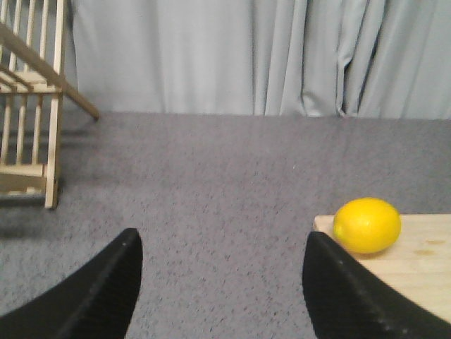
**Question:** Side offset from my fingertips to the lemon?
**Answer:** 169 millimeters right

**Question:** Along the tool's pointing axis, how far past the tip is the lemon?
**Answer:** 254 millimeters

